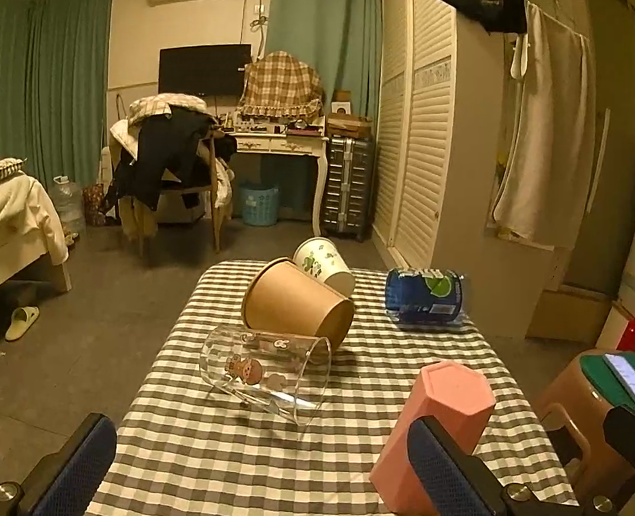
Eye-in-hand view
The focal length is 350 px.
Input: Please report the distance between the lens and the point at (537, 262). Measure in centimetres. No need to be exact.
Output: About 137 centimetres.
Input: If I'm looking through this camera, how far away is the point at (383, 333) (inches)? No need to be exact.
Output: The camera is 17 inches from the point at (383, 333).
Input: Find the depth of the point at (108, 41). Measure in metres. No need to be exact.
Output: The depth is 2.37 metres.
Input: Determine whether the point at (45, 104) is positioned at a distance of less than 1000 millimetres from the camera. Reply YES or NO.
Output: NO
